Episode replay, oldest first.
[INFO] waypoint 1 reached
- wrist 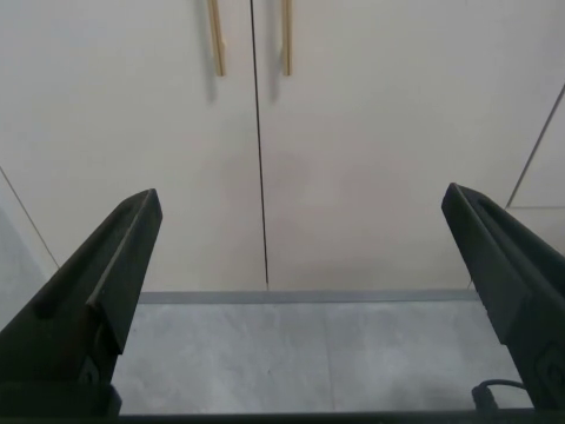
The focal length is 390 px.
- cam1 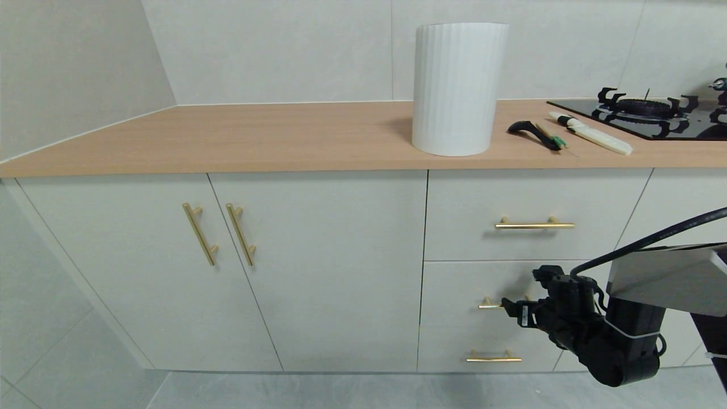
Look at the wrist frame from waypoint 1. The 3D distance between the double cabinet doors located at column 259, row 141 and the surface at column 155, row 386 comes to 49.7 cm.
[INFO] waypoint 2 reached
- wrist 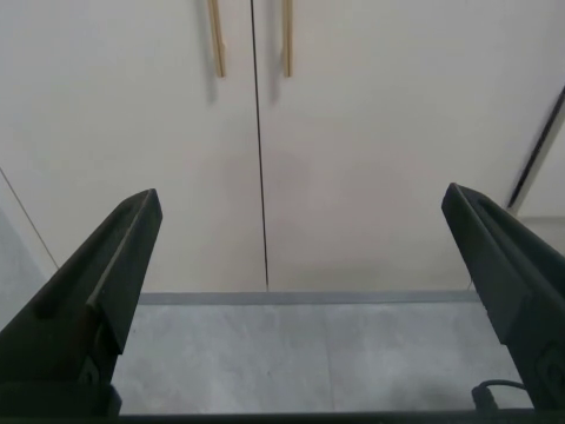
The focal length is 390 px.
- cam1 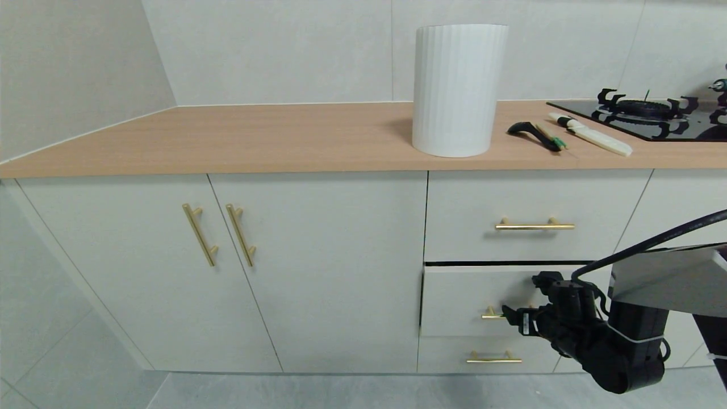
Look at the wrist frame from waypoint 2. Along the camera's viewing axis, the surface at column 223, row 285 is 73.4 cm out.
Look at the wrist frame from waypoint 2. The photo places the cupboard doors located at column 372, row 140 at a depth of 54.3 cm.
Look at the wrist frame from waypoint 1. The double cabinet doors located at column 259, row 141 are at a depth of 54.1 cm.
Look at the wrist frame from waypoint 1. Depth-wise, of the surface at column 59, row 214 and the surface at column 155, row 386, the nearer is the surface at column 59, row 214.
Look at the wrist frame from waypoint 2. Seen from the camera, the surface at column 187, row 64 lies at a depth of 46.2 cm.
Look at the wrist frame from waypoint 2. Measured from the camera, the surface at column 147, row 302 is 82.8 cm away.
